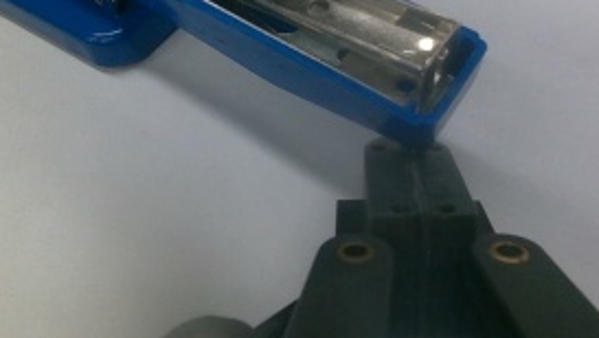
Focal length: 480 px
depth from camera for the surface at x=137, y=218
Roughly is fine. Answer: approximately 12 cm
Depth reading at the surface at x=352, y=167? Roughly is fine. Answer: approximately 12 cm
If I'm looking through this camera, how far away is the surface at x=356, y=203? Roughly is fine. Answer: approximately 8 cm
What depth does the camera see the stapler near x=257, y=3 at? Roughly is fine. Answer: approximately 10 cm
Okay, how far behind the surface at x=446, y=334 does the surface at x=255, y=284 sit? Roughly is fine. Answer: approximately 3 cm
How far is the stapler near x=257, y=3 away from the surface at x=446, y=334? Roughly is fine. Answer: approximately 7 cm
